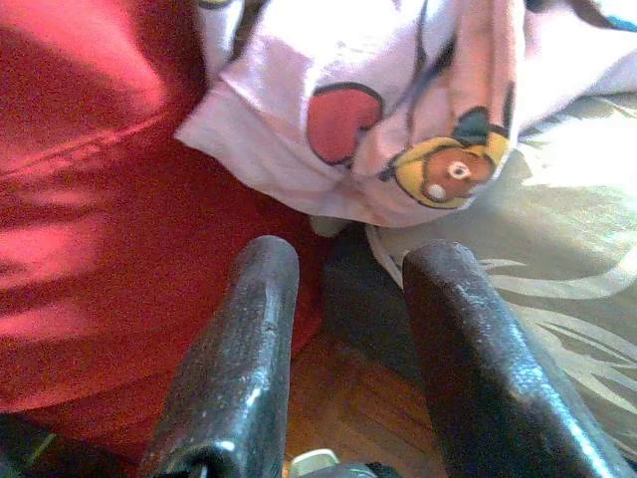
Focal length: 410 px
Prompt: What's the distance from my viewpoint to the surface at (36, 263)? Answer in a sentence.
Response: In camera coordinates, the surface at (36, 263) has a depth of 24.9cm.

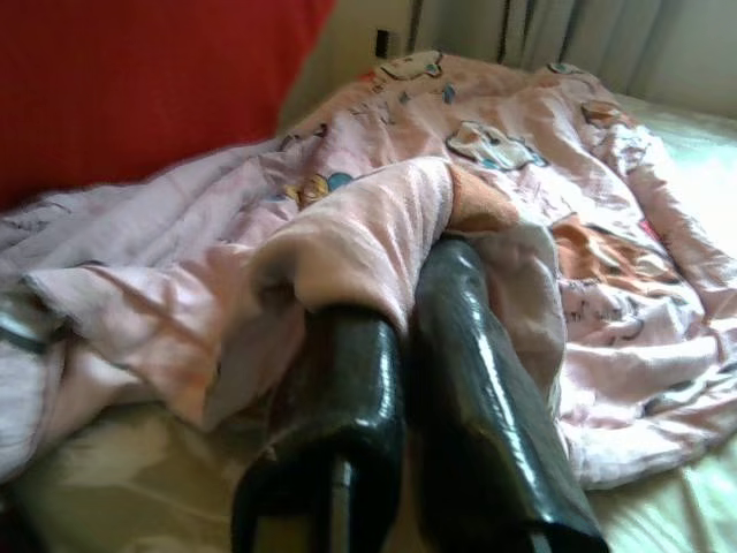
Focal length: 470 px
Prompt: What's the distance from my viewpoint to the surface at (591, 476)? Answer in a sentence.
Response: In camera coordinates, the surface at (591, 476) has a depth of 39.6cm.

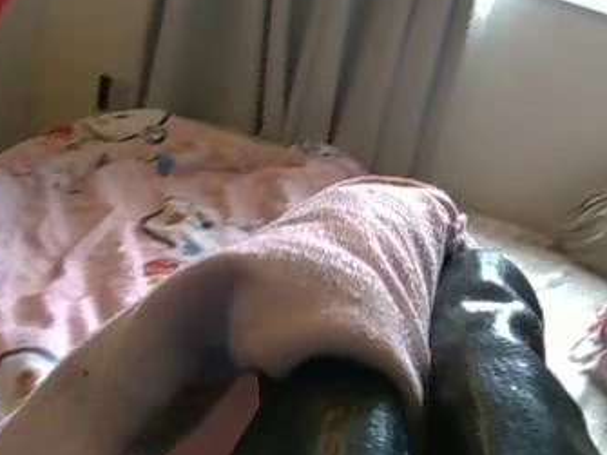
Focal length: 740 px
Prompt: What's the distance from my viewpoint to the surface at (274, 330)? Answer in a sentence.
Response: In camera coordinates, the surface at (274, 330) has a depth of 6.6cm.

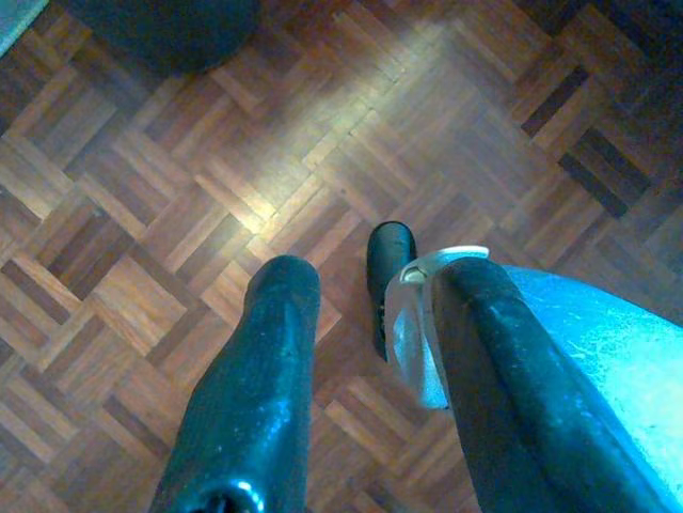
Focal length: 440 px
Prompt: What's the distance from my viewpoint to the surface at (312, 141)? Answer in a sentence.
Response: In camera coordinates, the surface at (312, 141) has a depth of 63.7cm.

